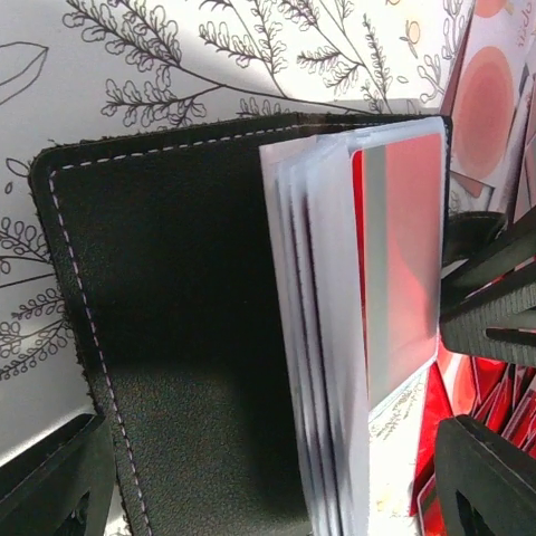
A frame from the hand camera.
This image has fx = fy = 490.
Input: Determine whether the card holder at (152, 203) is positioned to the right of the gripper in the frame.
(a) No (b) Yes
Output: (a) No
